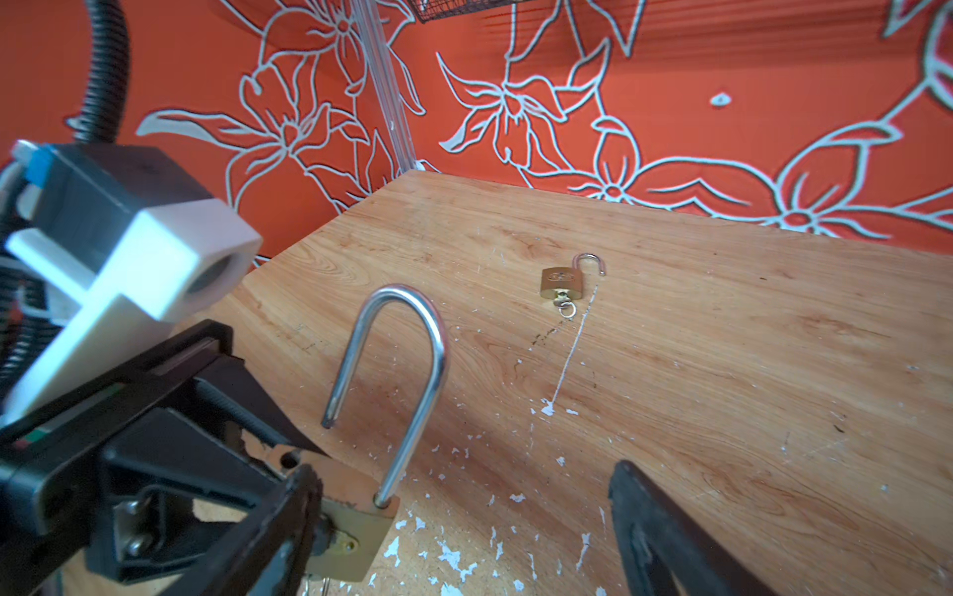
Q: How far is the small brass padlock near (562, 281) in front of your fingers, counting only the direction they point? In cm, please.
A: 30.3 centimeters
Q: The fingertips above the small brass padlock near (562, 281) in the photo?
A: no
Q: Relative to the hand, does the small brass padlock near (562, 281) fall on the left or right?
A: right
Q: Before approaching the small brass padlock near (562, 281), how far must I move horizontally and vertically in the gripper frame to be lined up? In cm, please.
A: right: 12.3 centimeters, down: 8.9 centimeters
